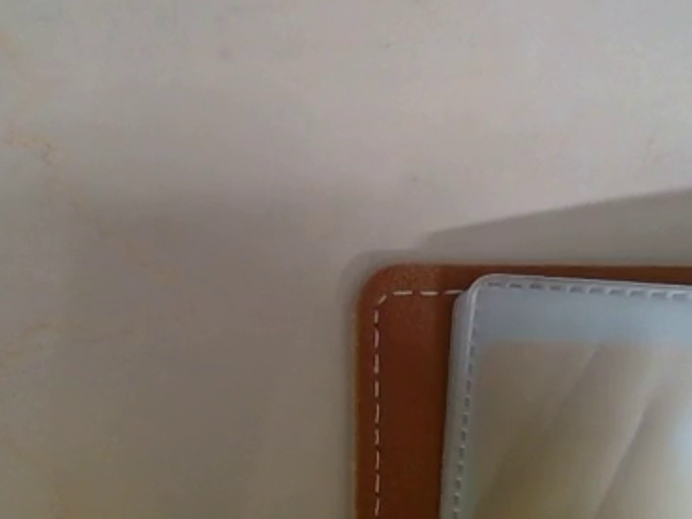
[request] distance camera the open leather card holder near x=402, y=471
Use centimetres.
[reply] 8 centimetres
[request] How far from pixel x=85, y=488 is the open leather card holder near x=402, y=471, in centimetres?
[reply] 3 centimetres
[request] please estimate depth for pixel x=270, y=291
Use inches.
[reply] 3 inches
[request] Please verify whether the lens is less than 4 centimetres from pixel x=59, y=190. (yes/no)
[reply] No
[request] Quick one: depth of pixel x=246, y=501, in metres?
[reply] 0.08 metres
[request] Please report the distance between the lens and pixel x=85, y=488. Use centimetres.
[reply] 7 centimetres
